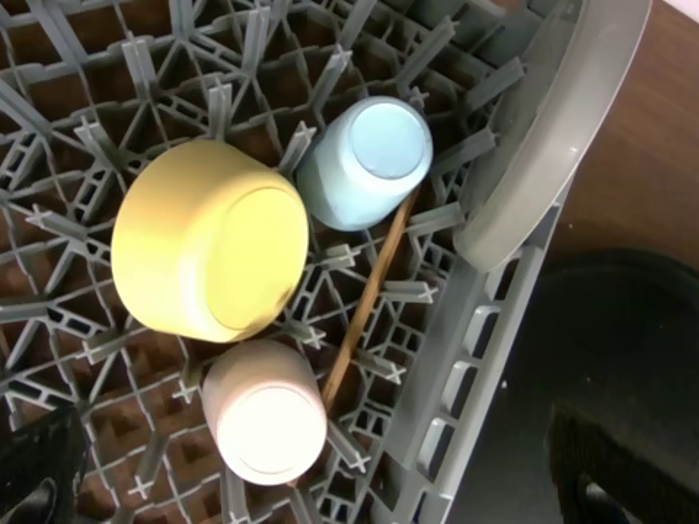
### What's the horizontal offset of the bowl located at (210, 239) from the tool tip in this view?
left: 52 millimeters

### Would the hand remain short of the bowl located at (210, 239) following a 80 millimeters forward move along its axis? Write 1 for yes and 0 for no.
1

